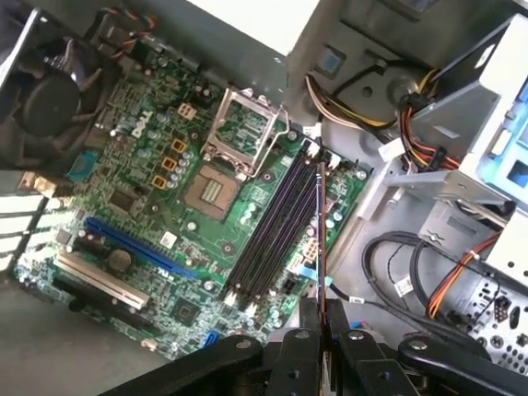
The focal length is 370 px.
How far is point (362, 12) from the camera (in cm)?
30.2
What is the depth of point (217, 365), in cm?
10.0
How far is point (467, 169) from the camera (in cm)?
18.9
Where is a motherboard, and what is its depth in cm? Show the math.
Position in the image: (182, 245)
Edge pixels: (132, 338), (256, 98)
Span in pixels = √((256 − 132)² + (338 − 98)²) = 270 px
Physical span ≈ 24.7 cm
Distance = focal length × physical span ÷ span in pixels = 370 × 24.7 ÷ 270 = 33.8 cm
